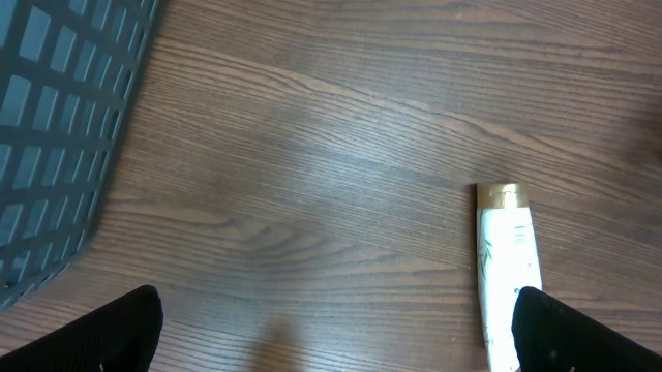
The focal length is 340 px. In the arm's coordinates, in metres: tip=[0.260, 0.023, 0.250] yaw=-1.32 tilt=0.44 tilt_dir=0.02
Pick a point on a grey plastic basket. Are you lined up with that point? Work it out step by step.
Grey plastic basket: at (77, 42)
Spot straight below the gripper: (304, 213)
Offset right in the picture ≈ -0.141 m
Offset up in the picture ≈ 0.118 m
Picture right, in the arm's axes = (cos(yaw), sin(yaw)) = (cos(-1.32), sin(-1.32)) = (0.248, -0.969)
Picture up, in the arm's axes = (-sin(yaw), cos(yaw)) = (0.969, 0.248)
Move = offset right × picture right + offset up × picture up = -0.141 × (0.248, -0.969) + 0.118 × (0.969, 0.248) = (0.079, 0.166) m
Target = tip + move = (0.260, 0.023) + (0.079, 0.166) = (0.339, 0.189) m
Distance to move = √(0.079² + 0.166²) = 0.184 m
Lined up (within 0.02 m)? 0.184 ≥ 0.02, so no
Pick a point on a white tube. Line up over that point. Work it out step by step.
White tube: at (509, 265)
Spot straight below the gripper: (304, 213)
Offset right in the picture ≈ 0.200 m
Offset up in the picture ≈ -0.048 m
Picture right, in the arm's axes = (cos(yaw), sin(yaw)) = (cos(-1.32), sin(-1.32)) = (0.248, -0.969)
Picture up, in the arm's axes = (-sin(yaw), cos(yaw)) = (0.969, 0.248)
Move = offset right × picture right + offset up × picture up = 0.200 × (0.248, -0.969) + (-0.048) × (0.969, 0.248) = (0.003, -0.206) m
Target = tip + move = (0.260, 0.023) + (0.003, -0.206) = (0.263, -0.183) m
Distance to move = √(0.003² + (-0.206)²) = 0.206 m
Lined up already (within 0.02 m)? 0.206 ≥ 0.02, so no
